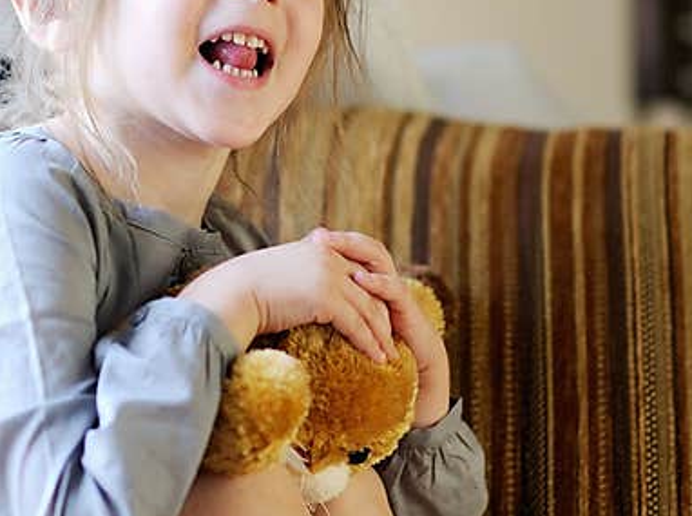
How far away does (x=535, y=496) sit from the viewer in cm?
102

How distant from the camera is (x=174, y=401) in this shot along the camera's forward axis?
71 centimetres

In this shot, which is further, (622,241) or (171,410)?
(622,241)

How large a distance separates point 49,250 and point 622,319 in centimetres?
41

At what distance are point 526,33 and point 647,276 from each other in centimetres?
175

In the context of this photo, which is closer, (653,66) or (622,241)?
(622,241)

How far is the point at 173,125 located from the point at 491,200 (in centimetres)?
29

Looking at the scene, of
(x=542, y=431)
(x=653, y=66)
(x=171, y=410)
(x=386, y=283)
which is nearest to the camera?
(x=171, y=410)

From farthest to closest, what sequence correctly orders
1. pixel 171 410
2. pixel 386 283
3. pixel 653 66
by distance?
1. pixel 653 66
2. pixel 386 283
3. pixel 171 410

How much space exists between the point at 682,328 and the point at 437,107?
38 cm

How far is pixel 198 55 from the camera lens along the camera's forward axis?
2.71 ft

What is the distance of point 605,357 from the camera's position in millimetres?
1030

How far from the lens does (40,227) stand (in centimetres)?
76

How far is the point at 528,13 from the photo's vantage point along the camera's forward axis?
2738mm

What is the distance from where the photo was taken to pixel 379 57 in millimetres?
1165

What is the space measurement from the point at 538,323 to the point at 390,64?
0.77ft

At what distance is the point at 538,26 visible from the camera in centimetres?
275

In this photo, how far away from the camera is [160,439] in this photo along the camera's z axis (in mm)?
701

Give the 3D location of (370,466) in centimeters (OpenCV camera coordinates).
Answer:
(1, 10, 86)

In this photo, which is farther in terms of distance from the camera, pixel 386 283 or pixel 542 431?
pixel 542 431

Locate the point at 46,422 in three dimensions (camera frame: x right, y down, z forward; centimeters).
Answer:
(-12, 7, 71)

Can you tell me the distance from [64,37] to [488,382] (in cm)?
34

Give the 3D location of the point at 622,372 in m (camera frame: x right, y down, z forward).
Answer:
(0.16, 0.07, 1.03)
